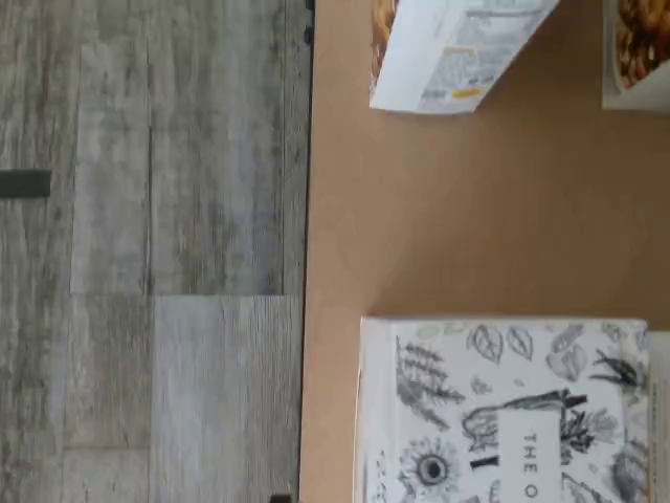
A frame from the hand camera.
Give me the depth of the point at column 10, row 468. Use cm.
39.3 centimeters
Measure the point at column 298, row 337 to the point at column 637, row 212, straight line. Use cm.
21.3 centimeters
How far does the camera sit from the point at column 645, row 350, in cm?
15.6 centimeters
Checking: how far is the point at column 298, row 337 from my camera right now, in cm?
40.8 centimeters
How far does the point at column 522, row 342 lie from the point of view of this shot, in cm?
15.3 centimeters
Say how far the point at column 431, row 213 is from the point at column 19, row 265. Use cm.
26.3 centimeters
